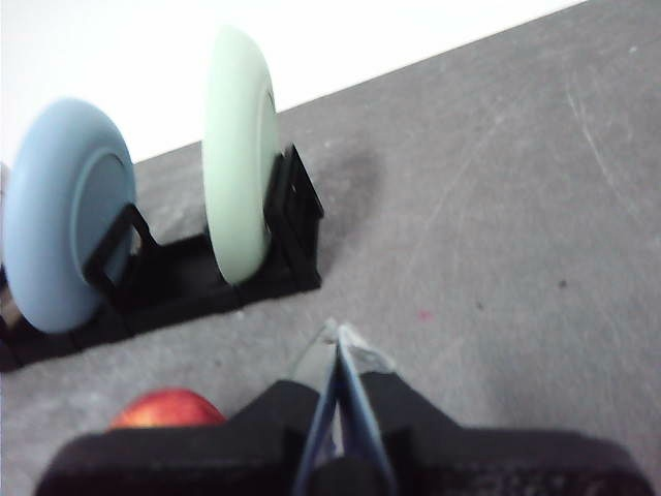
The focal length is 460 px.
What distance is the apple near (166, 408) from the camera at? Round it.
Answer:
Roughly 25 cm.
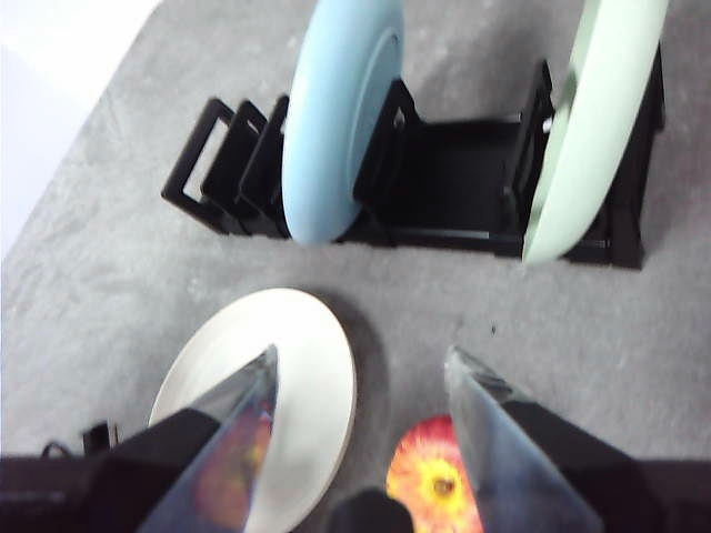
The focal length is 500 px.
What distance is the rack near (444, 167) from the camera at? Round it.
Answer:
Roughly 42 cm.
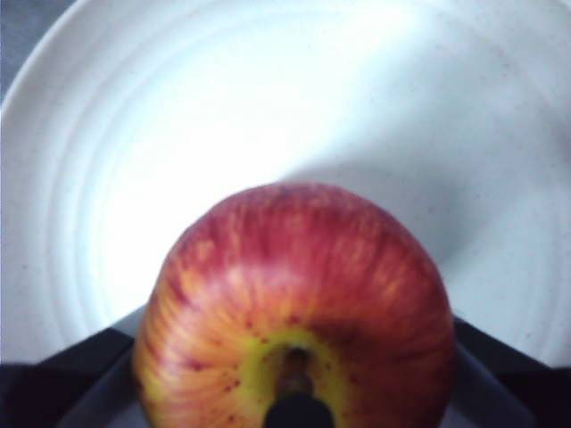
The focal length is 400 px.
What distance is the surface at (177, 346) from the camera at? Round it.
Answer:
Roughly 8 cm.
